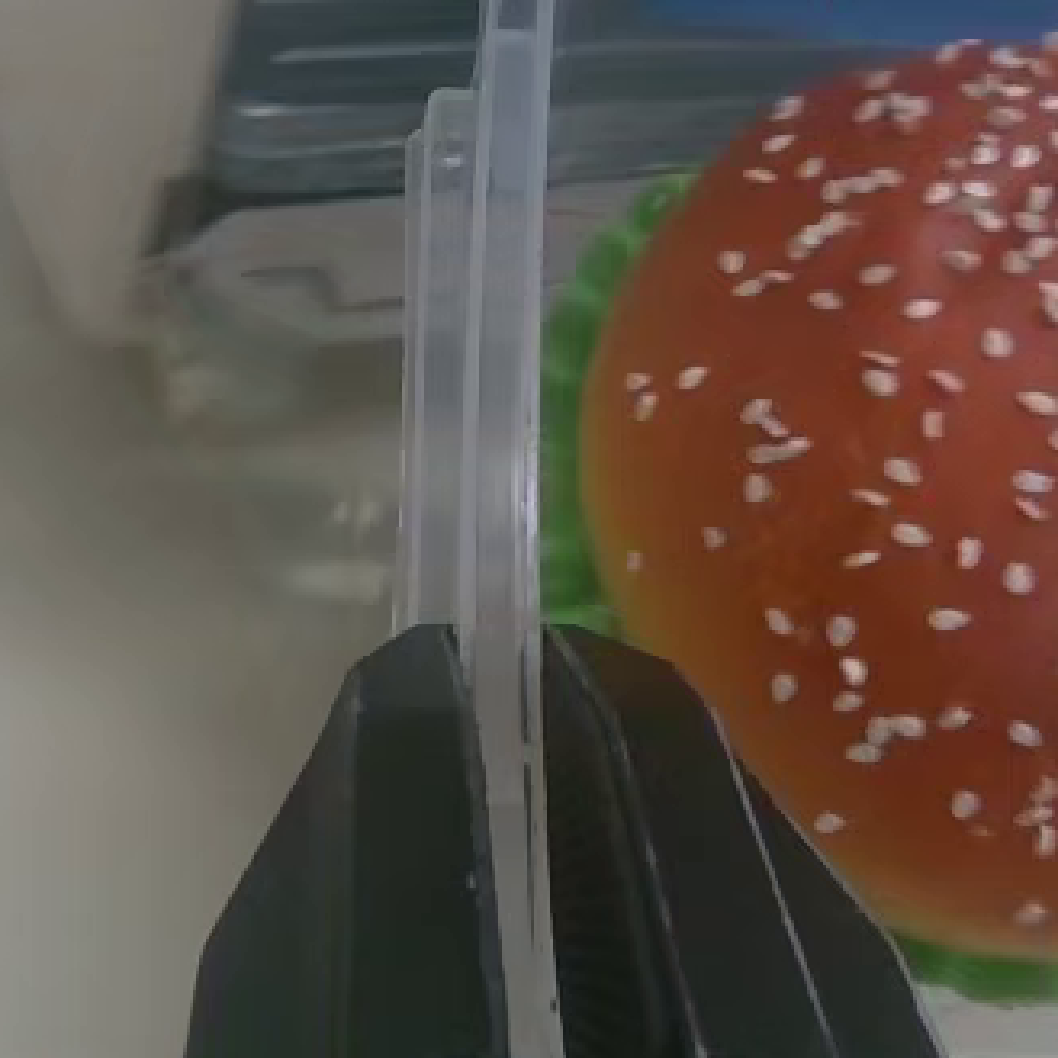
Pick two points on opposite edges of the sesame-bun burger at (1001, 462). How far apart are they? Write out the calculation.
Physical size ≈ 9.3 cm
Edges: (1001, 49), (1001, 956)
Apparent size = 956 - 49 = 907 px
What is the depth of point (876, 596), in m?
0.113
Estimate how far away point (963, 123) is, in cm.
12.8
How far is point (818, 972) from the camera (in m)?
0.062
